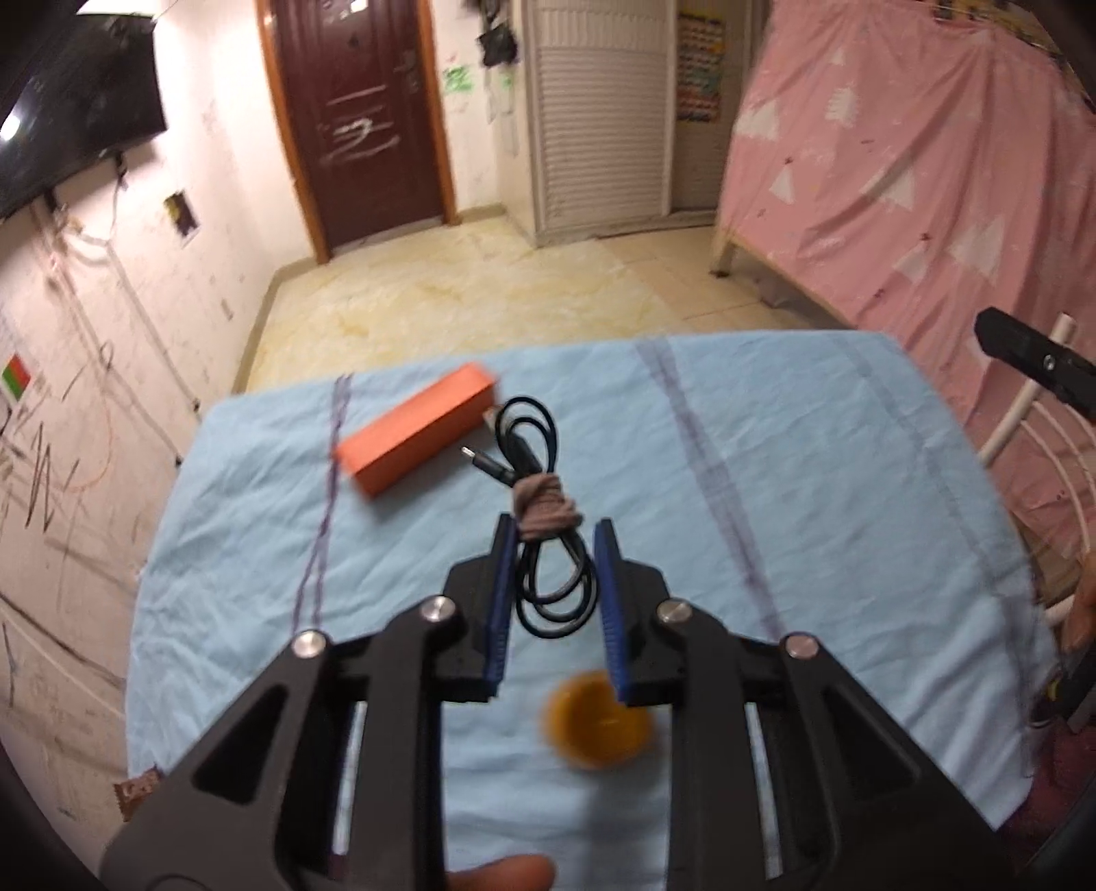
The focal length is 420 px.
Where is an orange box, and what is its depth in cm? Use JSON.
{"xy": [405, 437], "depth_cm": 19.6}
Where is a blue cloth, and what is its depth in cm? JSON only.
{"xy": [796, 480], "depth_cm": 20.1}
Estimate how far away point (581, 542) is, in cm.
12.3
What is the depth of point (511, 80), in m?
1.418
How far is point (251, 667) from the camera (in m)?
0.136
